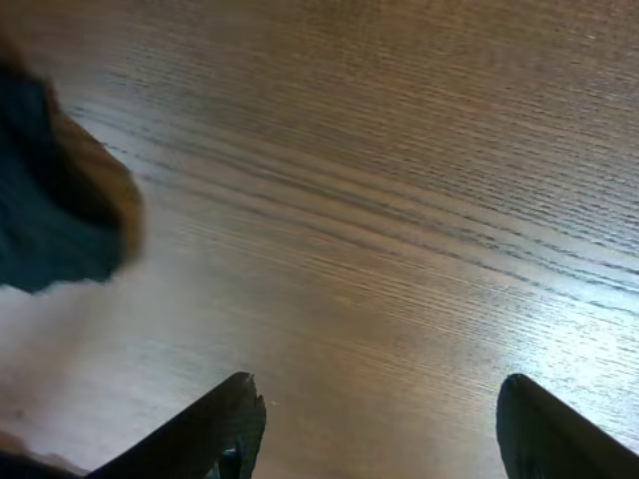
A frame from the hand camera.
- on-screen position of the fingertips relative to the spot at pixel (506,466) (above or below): above
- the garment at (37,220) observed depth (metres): 0.234
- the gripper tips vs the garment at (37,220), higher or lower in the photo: lower
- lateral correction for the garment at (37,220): left
